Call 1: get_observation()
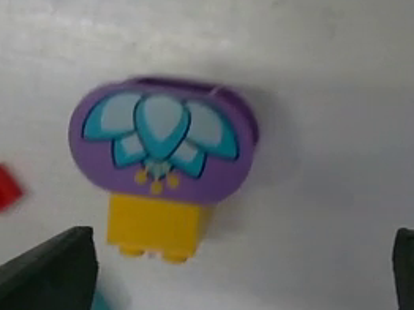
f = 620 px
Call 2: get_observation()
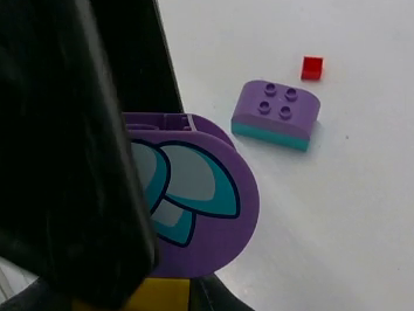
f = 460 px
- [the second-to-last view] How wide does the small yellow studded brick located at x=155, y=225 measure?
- 0.7 inches
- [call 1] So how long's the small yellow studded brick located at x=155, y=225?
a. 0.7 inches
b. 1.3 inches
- b
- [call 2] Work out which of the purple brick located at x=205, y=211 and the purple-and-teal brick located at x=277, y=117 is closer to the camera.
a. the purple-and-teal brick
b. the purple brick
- b
